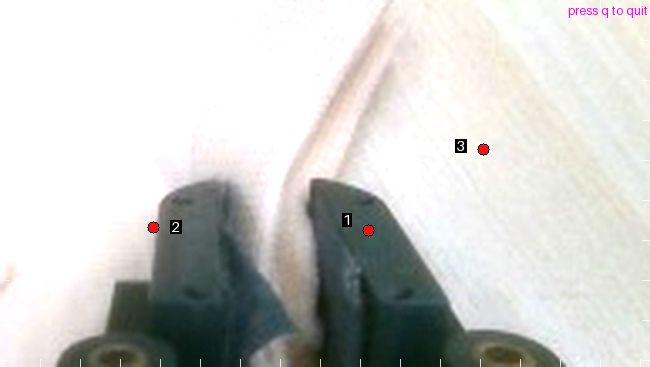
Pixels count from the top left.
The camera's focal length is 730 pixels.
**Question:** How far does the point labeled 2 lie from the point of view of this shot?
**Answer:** Around 9.7 cm

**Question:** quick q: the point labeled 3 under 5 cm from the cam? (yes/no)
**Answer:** No

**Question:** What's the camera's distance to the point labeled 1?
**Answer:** Around 8.6 cm

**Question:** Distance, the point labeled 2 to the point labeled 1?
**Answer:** Around 3.0 cm

